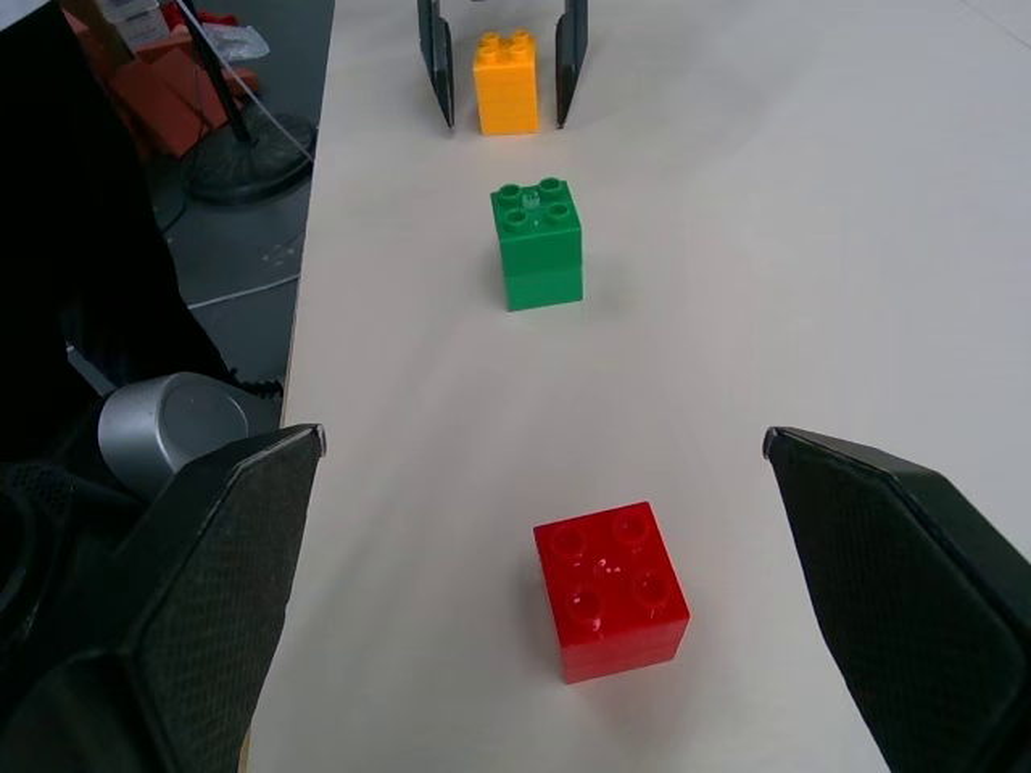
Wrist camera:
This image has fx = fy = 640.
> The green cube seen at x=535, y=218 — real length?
Roughly 4.4 centimetres at its longest.
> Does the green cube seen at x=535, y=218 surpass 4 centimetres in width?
no
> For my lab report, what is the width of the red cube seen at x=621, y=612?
Roughly 2.9 centimetres.
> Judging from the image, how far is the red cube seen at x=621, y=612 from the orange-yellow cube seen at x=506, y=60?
It comes to 26.8 centimetres.
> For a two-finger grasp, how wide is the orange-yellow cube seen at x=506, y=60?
Best guess: 2.9 centimetres.
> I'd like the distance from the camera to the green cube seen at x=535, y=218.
Somewhere near 23.1 centimetres.
